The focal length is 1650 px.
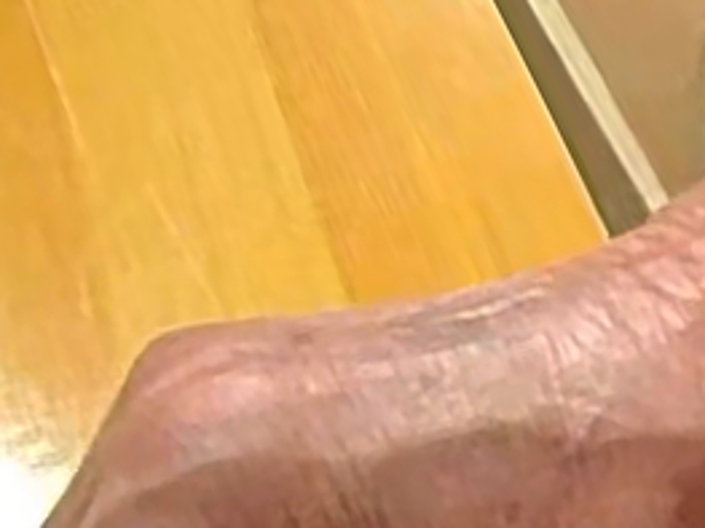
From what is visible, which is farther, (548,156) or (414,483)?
(548,156)

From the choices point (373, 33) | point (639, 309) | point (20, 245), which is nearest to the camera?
point (639, 309)

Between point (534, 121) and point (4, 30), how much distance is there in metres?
0.122

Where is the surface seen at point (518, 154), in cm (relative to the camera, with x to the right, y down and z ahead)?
(3.4, -2.3, 34.1)

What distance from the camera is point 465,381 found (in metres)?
0.189

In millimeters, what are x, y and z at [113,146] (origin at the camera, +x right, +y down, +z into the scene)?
(-51, -25, 352)

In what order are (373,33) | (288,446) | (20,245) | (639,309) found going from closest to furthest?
(288,446) → (639,309) → (20,245) → (373,33)

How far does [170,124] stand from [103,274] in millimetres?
41

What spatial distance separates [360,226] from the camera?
340 mm

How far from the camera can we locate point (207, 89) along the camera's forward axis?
36.0cm

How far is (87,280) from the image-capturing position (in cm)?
33.2

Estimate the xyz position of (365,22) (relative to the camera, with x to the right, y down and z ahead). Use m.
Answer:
(0.003, -0.054, 0.369)

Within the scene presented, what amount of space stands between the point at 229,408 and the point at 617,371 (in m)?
0.046

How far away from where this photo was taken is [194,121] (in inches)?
13.98

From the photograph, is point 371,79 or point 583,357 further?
point 371,79

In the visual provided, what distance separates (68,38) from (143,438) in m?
0.201

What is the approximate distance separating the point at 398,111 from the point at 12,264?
0.088m

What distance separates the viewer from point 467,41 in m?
0.360

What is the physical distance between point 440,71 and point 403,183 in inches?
1.17

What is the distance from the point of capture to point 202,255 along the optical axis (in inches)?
13.30

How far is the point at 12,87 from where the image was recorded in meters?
0.358

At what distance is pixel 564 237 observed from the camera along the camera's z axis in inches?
13.10

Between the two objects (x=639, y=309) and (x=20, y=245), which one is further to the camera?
(x=20, y=245)
